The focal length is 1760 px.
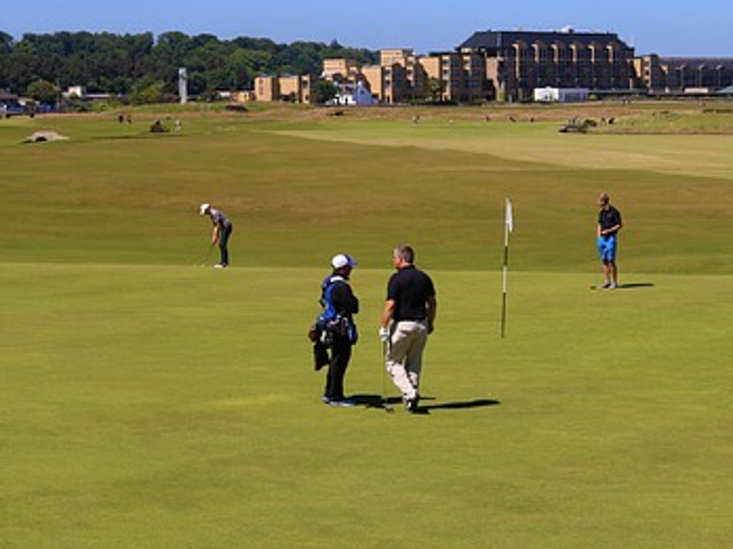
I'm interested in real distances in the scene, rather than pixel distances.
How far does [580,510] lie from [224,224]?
1246 inches

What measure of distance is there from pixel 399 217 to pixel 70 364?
44.9 metres

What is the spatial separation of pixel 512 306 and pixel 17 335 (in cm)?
1015

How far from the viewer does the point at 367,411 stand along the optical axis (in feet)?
75.5

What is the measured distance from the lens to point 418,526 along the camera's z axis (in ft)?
54.1

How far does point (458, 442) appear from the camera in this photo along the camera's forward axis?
2074cm

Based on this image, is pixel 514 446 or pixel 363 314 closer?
pixel 514 446

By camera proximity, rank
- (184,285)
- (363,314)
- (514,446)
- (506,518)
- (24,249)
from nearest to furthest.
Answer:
1. (506,518)
2. (514,446)
3. (363,314)
4. (184,285)
5. (24,249)

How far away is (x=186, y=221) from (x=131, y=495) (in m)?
52.9

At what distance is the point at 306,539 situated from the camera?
15.9 metres

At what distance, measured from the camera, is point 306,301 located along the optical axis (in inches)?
1407

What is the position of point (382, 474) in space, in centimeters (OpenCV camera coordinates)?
(17, 214, 1894)

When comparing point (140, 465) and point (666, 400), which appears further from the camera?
point (666, 400)

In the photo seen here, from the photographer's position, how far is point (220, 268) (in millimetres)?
45746

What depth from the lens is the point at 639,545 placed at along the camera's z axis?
51.6ft

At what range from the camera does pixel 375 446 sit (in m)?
20.5

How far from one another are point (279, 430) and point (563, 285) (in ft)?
66.0

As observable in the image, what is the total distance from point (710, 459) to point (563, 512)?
10.4ft

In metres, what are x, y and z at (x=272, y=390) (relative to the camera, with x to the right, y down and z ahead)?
(-1.29, 1.60, 24.48)

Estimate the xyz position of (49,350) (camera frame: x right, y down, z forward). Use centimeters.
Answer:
(-508, 121, 2866)

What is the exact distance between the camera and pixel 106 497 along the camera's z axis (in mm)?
17597

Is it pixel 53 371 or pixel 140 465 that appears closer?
pixel 140 465

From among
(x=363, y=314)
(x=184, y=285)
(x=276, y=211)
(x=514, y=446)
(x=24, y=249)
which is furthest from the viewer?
(x=276, y=211)
